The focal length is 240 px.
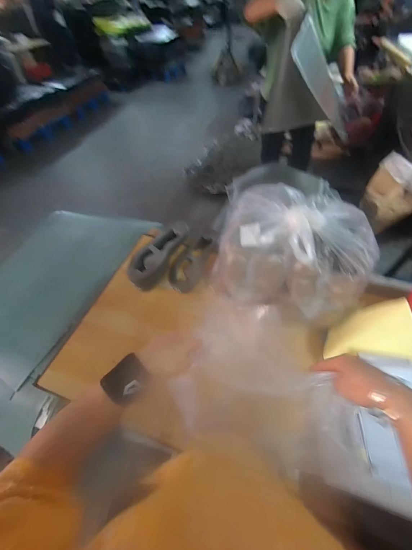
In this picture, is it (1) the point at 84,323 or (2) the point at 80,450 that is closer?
(2) the point at 80,450

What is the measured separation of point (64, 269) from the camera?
129.3cm

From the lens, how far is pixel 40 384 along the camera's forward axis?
25.49 inches

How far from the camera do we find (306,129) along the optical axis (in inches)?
73.96

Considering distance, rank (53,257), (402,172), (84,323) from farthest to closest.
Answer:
1. (402,172)
2. (53,257)
3. (84,323)

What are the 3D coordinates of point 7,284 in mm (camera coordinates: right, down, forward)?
(-935, 47, 1117)

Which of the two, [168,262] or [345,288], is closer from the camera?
[345,288]

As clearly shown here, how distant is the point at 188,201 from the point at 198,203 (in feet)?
0.364

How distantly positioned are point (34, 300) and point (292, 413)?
1256 mm

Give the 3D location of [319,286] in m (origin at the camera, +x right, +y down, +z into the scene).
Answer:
(0.274, 0.028, 0.573)

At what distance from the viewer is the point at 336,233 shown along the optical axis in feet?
1.939

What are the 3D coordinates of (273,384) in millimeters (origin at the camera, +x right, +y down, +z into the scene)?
(157, 255, 554)

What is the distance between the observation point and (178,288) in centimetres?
81.2

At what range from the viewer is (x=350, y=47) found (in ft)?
4.775

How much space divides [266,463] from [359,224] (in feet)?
1.990

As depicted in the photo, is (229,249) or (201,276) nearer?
(229,249)

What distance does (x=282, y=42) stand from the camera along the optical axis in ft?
4.307

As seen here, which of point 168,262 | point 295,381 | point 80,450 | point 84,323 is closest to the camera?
point 80,450

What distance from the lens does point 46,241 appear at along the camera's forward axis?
1288mm

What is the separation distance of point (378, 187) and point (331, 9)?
3.766 feet

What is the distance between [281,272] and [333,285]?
0.124 metres

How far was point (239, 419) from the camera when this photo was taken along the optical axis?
20.78 inches

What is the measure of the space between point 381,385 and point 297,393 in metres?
0.272
